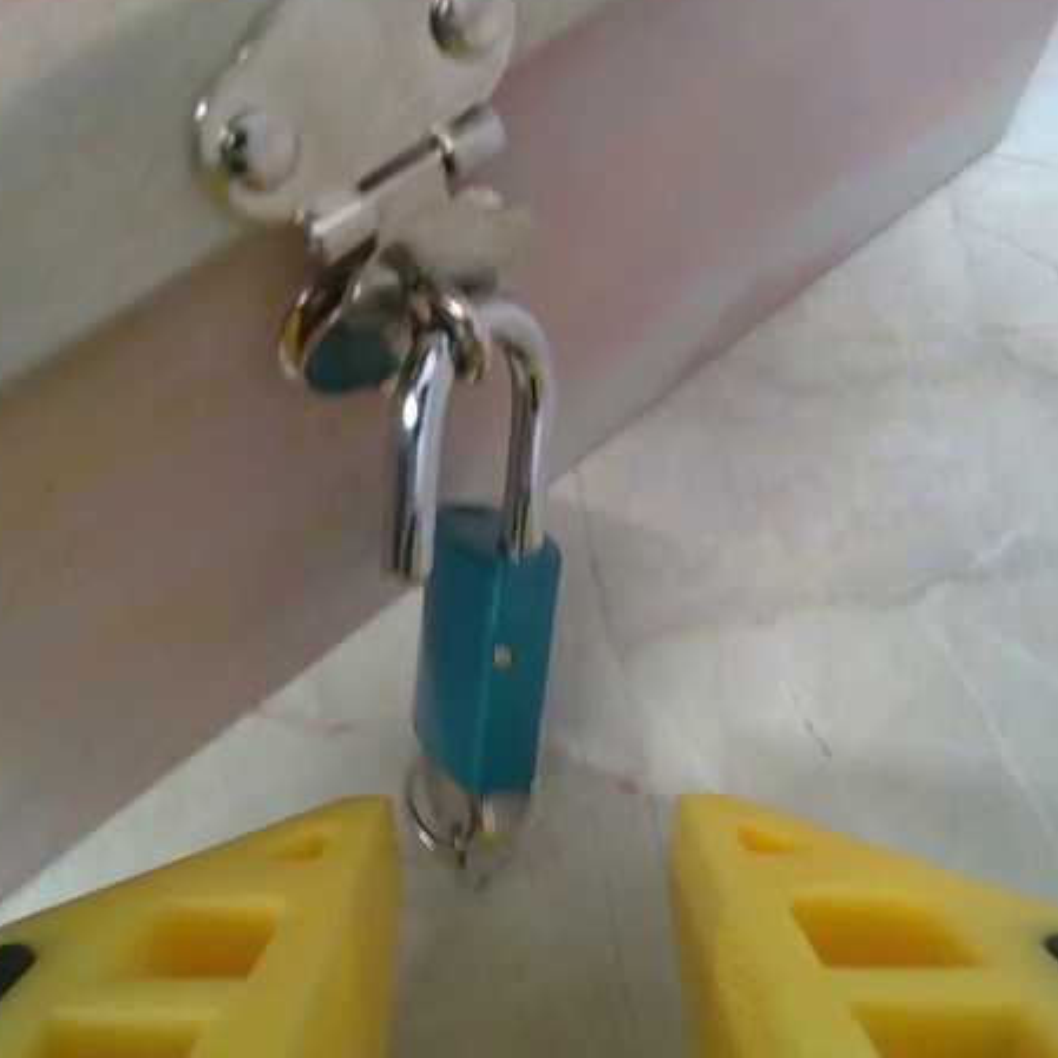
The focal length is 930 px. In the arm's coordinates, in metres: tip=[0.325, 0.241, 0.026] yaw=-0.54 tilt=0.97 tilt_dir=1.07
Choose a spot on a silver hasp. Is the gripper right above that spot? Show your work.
Silver hasp: at (356, 102)
Where the gripper would land: (541, 865)
Gap right in the picture ≈ -0.008 m
Gap up in the picture ≈ 0.036 m
Picture right, in the arm's axes = (cos(yaw), sin(yaw)) = (cos(-0.54), sin(-0.54)) = (0.858, -0.514)
Picture up, in the arm's axes = (-sin(yaw), cos(yaw)) = (0.514, 0.858)
Move = gap right × picture right + gap up × picture up = -0.008 × (0.858, -0.514) + 0.036 × (0.514, 0.858) = (0.012, 0.035) m
Goal = tip + move = (0.325, 0.241) + (0.012, 0.035) = (0.337, 0.276) m
Length of the move = √(0.012² + 0.035²) = 0.037 m
Lined up (within 0.02 m)? 0.037 ≥ 0.02, so no
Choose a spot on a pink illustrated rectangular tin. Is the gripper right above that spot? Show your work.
Pink illustrated rectangular tin: at (57, 566)
Where the gripper would land: (541, 865)
Gap right in the picture ≈ -0.038 m
Gap up in the picture ≈ 0.018 m
Picture right, in the arm's axes = (cos(yaw), sin(yaw)) = (cos(-0.54), sin(-0.54)) = (0.858, -0.514)
Picture up, in the arm's axes = (-sin(yaw), cos(yaw)) = (0.514, 0.858)
Move = gap right × picture right + gap up × picture up = -0.038 × (0.858, -0.514) + 0.018 × (0.514, 0.858) = (-0.023, 0.035) m
Goal = tip + move = (0.325, 0.241) + (-0.023, 0.035) = (0.302, 0.276) m
Length of the move = √((-0.023)² + 0.035²) = 0.042 m
Lined up (within 0.02 m)? 0.042 ≥ 0.02, so no
